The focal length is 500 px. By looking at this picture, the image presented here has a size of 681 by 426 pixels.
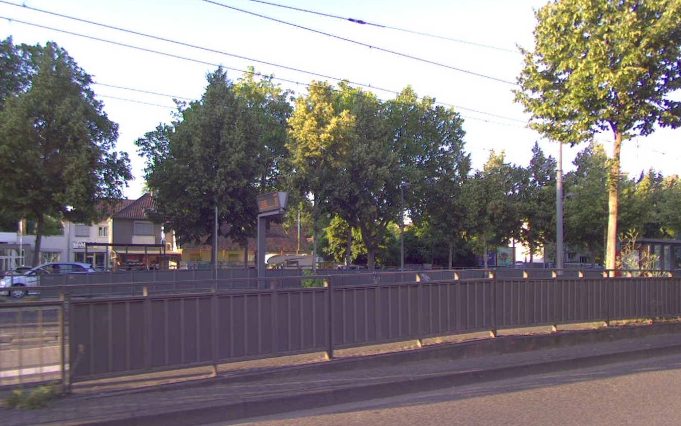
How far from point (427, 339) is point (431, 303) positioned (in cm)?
47

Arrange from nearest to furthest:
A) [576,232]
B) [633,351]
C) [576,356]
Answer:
[576,356] → [633,351] → [576,232]

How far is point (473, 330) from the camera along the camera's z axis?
7.23m

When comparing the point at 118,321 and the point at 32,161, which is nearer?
the point at 118,321

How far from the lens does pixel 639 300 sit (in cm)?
970

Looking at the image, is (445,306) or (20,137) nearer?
(445,306)

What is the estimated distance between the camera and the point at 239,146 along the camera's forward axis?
28.3 metres

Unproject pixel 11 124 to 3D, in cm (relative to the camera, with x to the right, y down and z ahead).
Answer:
(-1499, -388, 2170)

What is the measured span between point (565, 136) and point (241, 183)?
21858mm

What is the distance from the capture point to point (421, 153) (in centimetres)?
4031

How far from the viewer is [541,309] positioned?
8.09 m

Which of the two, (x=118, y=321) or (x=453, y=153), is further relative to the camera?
(x=453, y=153)

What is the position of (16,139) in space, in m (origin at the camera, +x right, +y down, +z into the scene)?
(-16.47, -3.63, 24.22)

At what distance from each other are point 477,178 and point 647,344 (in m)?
17.0

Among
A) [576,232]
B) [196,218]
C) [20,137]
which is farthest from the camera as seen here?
[576,232]

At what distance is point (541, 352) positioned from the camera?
22.9 ft

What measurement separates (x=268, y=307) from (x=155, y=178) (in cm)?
2560

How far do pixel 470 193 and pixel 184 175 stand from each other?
16.2 meters

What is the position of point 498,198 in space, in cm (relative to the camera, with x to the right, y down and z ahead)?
(741, -62, 2443)

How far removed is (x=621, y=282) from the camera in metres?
9.44

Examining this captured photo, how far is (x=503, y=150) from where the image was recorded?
83.1 feet

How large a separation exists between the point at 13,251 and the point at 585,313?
58.2m

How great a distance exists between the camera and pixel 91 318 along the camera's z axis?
4.41 meters
